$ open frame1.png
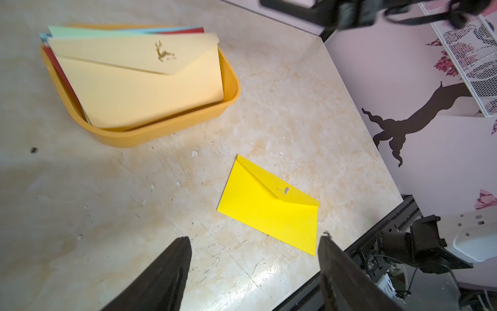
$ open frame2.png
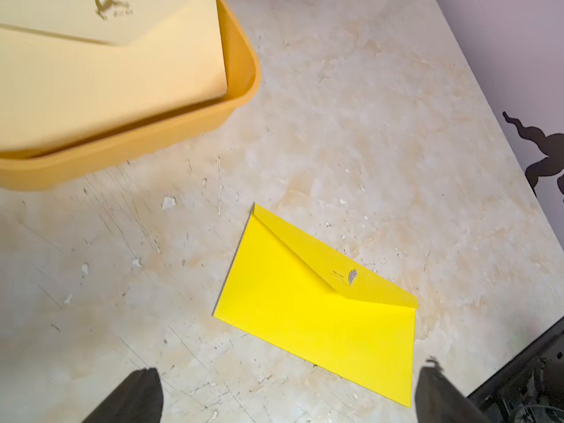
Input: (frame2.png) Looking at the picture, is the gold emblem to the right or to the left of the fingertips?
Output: left
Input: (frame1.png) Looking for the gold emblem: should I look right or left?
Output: left
